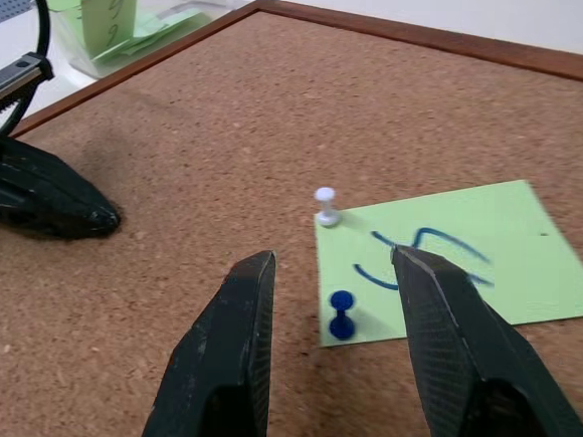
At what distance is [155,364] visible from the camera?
11.9 cm

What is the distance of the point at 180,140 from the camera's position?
206 mm

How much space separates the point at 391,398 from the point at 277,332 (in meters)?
0.037

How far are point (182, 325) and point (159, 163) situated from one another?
0.097 metres

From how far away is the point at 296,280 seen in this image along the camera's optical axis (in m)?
0.129

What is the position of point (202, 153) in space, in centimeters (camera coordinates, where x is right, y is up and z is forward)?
(-4.3, 3.2, 19.3)

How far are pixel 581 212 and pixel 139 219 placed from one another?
0.163 meters

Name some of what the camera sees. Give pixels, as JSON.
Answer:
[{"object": "green note", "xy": [452, 255]}]

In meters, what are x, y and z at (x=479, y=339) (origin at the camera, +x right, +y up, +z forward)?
(0.030, -0.019, 0.062)

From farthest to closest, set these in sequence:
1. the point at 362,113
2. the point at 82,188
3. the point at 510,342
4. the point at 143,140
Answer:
1. the point at 143,140
2. the point at 362,113
3. the point at 82,188
4. the point at 510,342

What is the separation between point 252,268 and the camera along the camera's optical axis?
83 millimetres

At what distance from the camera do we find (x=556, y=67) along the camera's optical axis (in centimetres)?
17.4

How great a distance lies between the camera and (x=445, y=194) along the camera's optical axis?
13.9 centimetres

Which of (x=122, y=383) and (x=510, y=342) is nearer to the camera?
(x=510, y=342)

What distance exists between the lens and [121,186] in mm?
189

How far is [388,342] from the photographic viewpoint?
107mm

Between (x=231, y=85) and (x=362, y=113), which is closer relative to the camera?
(x=362, y=113)

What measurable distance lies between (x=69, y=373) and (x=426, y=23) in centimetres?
27.6
